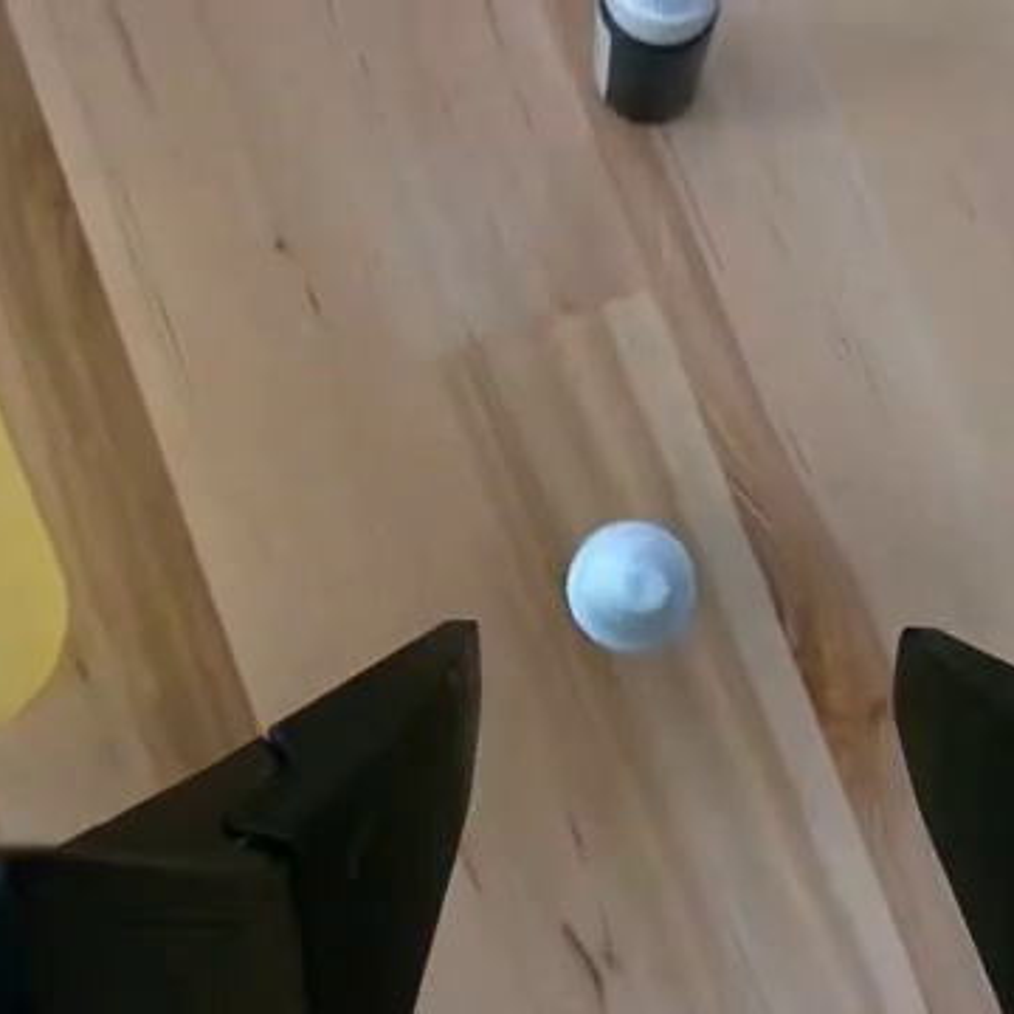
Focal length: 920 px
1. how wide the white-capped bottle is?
0.017m
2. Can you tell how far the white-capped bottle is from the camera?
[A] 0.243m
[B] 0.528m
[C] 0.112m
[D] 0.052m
C
